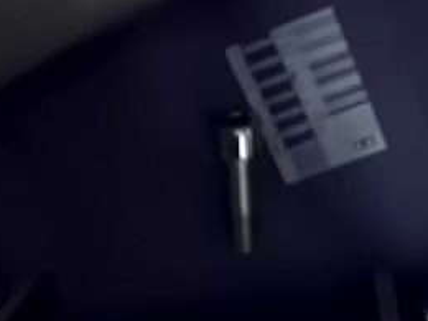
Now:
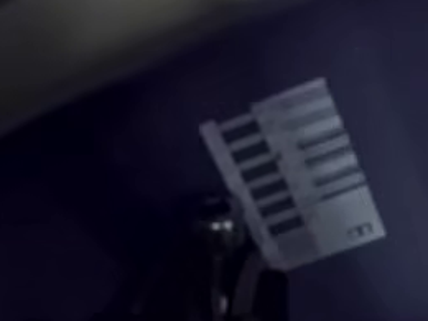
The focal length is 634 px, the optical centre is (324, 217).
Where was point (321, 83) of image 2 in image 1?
[330, 10]
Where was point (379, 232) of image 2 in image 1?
[381, 145]
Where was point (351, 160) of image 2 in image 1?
[355, 79]
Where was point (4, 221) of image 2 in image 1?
[48, 139]
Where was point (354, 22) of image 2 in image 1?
out of view
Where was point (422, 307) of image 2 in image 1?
[421, 216]
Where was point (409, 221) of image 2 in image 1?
[407, 135]
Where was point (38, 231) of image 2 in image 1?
[79, 147]
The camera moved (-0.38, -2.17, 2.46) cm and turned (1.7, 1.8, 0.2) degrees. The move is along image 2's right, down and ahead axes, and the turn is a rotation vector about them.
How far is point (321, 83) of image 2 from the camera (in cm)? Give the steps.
In image 1: (330, 10)
Lens distortion: too large to triangulate
Estimated depth ≈ 15.9 cm
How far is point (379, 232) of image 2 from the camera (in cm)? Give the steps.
In image 1: (381, 145)
Lens distortion: small
With the camera's turn undone = (381, 145) rotated by (-1.7, -1.8, -0.2) degrees = (361, 164)
Shift in y = 164 - 232 = -68 px
Pixels from centre = 164 - 217 = -53 px
Depth = (focal length × move down - pixels from centre × move ahead) / shift = (634 × (-2.17) - (-53) × 2.46) / (-68) = (-1375.78 - (-130.38)) / (-68) = -1245.4 / (-68) = 18.3 cm
